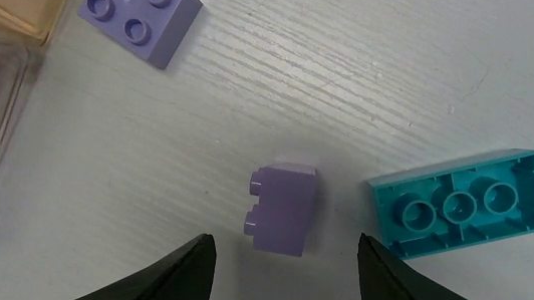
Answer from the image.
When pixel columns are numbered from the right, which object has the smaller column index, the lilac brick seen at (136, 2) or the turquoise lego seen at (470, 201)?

The turquoise lego.

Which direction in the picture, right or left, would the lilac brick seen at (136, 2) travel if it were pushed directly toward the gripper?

Right.

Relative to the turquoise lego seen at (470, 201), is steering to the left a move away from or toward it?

Away from.

